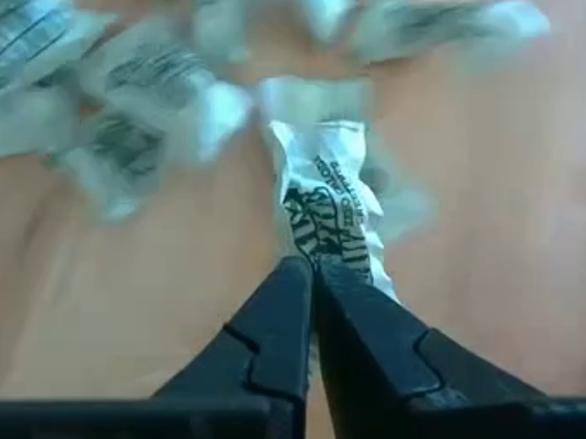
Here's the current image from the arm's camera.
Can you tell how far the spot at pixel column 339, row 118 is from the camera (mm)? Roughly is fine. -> Its depth is about 161 millimeters.
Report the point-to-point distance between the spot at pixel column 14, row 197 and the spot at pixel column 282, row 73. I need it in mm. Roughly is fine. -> Approximately 82 millimeters.
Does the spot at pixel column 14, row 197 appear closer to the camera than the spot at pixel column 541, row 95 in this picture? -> yes
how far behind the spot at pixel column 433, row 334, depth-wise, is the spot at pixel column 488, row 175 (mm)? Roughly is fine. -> Roughly 93 millimeters.
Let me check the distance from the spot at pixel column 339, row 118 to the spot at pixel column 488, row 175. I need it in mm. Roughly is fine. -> Looks like 48 millimeters.
